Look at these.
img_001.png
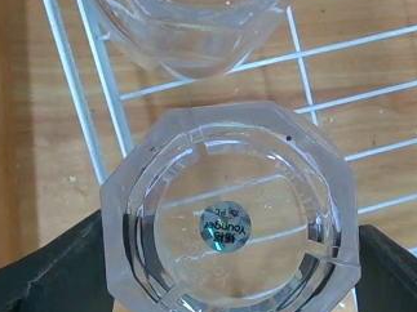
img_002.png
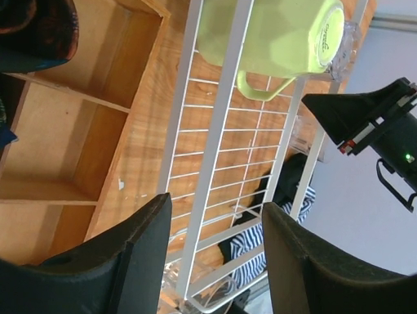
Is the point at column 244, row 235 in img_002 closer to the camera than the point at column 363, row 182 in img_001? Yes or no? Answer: no
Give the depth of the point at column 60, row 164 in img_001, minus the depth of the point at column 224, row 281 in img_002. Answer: -10.7 centimetres
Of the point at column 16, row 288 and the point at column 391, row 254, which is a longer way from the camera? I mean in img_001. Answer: the point at column 391, row 254
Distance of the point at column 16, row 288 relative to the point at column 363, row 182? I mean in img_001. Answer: 22.8 centimetres
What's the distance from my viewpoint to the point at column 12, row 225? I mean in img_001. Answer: 25.9 centimetres
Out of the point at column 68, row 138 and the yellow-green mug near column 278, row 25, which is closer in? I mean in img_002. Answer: the yellow-green mug near column 278, row 25
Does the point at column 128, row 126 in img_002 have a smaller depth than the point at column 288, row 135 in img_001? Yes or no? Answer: no
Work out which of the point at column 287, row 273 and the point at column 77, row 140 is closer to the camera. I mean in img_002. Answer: the point at column 287, row 273
